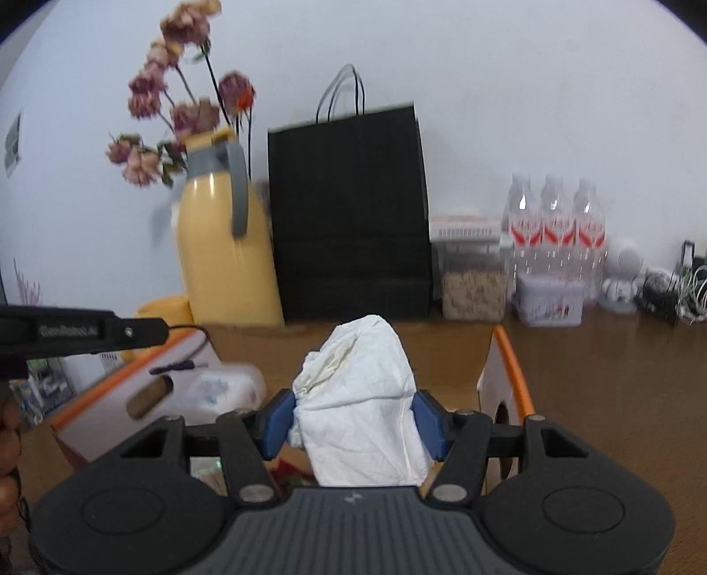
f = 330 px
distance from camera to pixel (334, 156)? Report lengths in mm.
463 millimeters

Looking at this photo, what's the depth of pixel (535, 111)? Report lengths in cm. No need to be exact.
43 centimeters

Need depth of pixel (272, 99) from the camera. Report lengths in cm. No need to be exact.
54 centimeters

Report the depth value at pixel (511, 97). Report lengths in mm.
431 millimeters

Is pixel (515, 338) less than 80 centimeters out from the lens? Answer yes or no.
Yes

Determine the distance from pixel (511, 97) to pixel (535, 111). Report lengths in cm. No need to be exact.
5 centimeters

